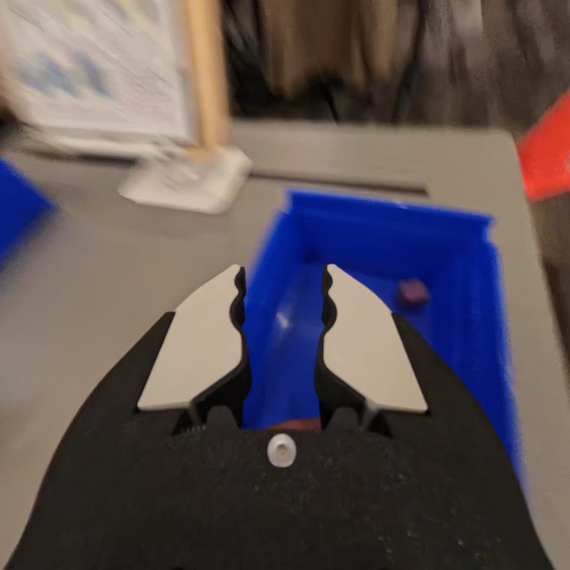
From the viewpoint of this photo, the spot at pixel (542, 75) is 169.4 centimeters away.
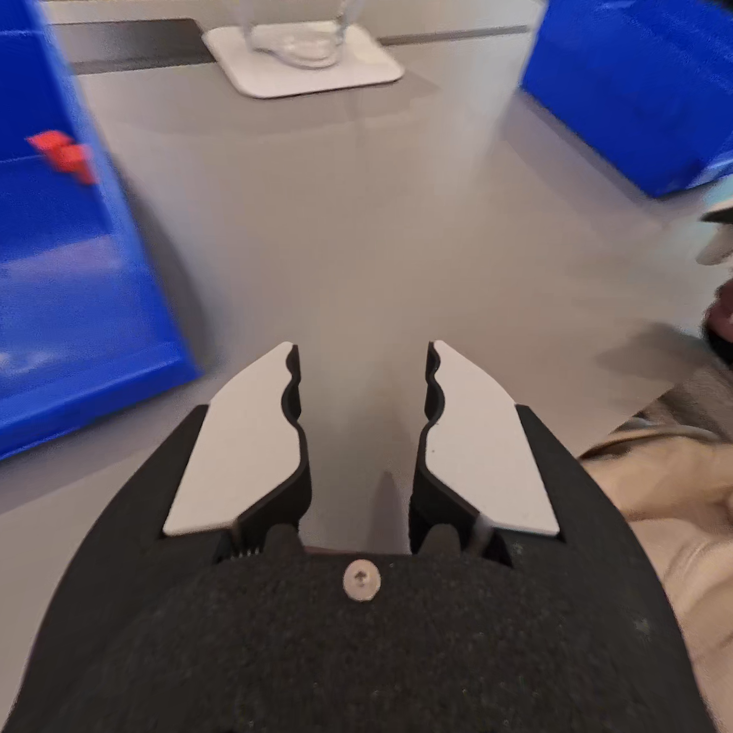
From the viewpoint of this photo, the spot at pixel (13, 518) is 16.8 centimeters away.
